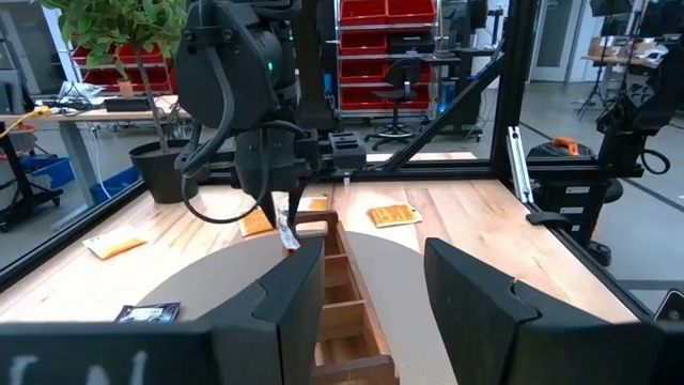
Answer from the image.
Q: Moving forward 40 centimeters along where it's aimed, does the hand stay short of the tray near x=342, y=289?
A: no
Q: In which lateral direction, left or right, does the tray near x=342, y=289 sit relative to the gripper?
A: Hmm, left.
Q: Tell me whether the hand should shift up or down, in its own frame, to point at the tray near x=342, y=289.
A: The gripper should go down.
